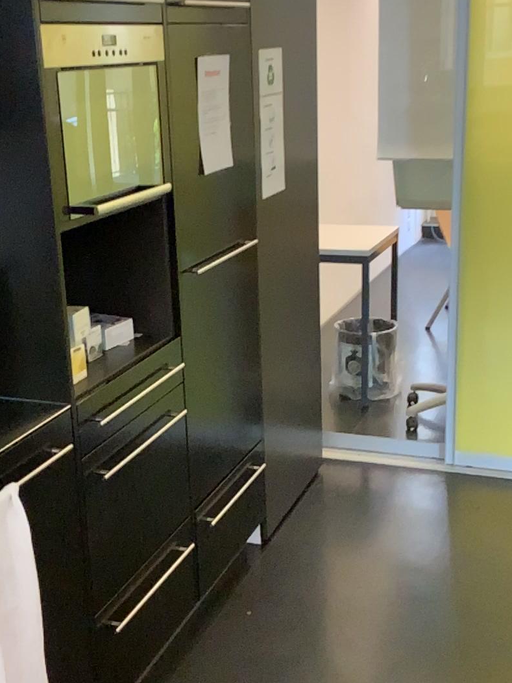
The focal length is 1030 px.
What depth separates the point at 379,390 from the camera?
448 centimetres

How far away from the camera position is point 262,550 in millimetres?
3352

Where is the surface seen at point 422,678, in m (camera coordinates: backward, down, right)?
(-2.68, 0.87, 0.43)

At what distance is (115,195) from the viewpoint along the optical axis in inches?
92.6

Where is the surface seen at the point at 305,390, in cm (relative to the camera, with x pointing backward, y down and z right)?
(-378, 18, 18)

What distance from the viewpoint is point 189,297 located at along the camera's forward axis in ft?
8.92

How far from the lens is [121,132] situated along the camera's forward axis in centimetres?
232

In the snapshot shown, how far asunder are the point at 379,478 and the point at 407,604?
910 mm

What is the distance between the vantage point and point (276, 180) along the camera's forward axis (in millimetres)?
3271

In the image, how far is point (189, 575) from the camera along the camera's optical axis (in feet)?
9.35

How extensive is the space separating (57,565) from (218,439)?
3.25ft

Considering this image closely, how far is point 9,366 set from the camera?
7.07ft

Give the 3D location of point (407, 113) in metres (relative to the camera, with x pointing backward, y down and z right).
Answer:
(-4.17, -0.92, 0.61)

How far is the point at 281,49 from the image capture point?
317cm
